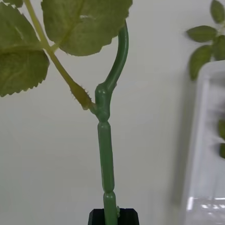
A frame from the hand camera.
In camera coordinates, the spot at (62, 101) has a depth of 42 centimeters.
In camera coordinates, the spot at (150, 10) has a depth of 40 centimeters.
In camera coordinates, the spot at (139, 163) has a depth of 44 centimeters.
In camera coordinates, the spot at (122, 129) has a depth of 43 centimeters.
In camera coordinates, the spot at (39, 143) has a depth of 43 centimeters.
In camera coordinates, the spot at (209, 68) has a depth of 39 centimeters.
